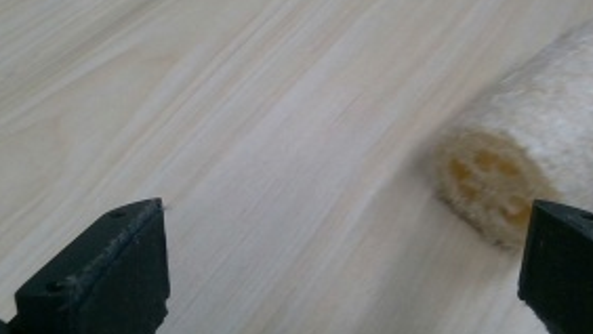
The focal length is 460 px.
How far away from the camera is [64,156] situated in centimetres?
16.9

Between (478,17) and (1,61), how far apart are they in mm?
214

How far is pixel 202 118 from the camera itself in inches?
7.14

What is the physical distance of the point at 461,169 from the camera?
14.1 cm

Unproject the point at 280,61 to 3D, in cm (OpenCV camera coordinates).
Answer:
(-0.7, -4.5, 20.0)

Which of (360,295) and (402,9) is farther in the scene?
(402,9)

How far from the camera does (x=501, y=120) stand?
126 millimetres

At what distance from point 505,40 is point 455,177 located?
102 mm

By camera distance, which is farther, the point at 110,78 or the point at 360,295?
the point at 110,78

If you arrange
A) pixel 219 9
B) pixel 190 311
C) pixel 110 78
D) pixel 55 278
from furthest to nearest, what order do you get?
pixel 219 9 > pixel 110 78 > pixel 190 311 > pixel 55 278

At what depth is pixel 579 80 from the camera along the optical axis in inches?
5.18

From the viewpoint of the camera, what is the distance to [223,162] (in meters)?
0.170

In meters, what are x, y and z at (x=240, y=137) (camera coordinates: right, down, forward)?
(-0.021, -0.011, 0.177)

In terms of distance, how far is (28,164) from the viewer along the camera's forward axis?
167mm

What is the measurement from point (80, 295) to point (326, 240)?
98mm

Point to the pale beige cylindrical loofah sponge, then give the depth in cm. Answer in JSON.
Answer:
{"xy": [575, 118], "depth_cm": 12.4}

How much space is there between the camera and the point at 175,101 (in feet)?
0.608

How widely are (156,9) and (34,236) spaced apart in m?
0.118
